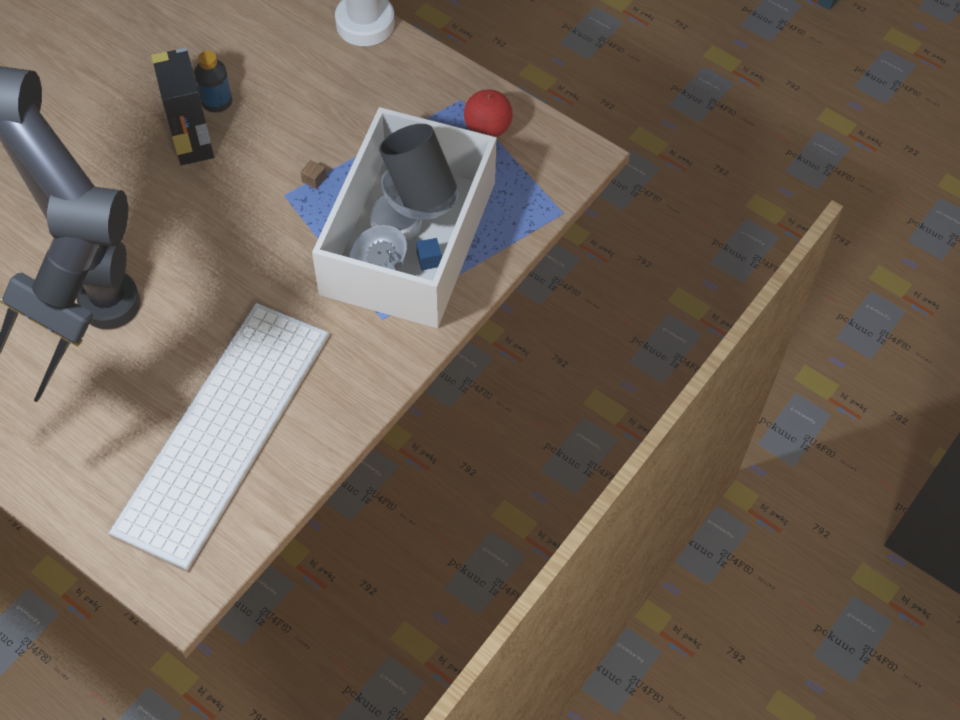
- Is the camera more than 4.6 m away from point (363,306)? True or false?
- false
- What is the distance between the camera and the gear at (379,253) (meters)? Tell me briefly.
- It's about 2.26 m away.
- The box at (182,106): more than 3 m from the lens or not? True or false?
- false
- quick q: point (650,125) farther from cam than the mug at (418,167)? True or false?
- true
